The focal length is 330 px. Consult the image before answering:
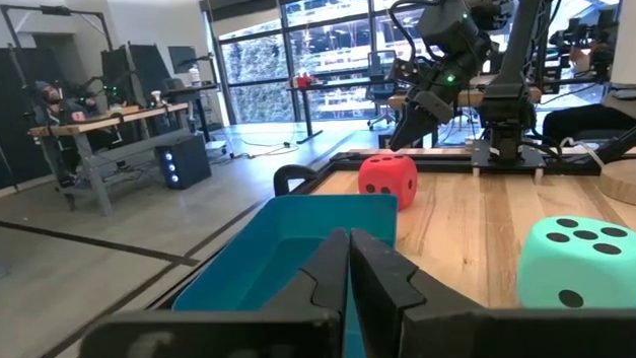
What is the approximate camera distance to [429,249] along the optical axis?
43.0 centimetres

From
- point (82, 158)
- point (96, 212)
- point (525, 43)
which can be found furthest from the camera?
point (96, 212)

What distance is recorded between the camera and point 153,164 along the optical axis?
4.047m

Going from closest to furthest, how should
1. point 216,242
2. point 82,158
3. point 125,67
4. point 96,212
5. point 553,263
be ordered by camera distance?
point 553,263, point 216,242, point 82,158, point 96,212, point 125,67

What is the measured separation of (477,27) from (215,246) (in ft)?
7.027

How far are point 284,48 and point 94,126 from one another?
2923 mm

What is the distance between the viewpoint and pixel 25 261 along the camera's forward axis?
2.414 meters

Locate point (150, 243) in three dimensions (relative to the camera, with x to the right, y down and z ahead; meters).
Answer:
(-1.241, 0.482, 2.423)

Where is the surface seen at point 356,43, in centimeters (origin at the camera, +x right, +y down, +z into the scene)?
(52.1, -184.4, 447.1)

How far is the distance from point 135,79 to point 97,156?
3.389 feet

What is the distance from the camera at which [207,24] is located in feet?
16.711

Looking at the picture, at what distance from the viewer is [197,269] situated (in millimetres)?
421

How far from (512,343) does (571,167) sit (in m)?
0.709

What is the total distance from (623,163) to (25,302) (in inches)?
106.74

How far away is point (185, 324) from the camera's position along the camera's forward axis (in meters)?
0.035

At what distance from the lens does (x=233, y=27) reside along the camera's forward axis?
5.084 m

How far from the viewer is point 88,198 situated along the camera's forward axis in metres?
3.637

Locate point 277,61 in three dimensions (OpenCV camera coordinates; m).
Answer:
(-0.617, -1.783, 5.008)

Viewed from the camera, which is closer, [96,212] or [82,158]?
[82,158]

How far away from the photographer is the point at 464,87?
0.494 meters

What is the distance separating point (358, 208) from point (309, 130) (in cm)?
453.5

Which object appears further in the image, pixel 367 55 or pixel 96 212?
pixel 367 55

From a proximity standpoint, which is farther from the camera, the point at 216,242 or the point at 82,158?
the point at 82,158
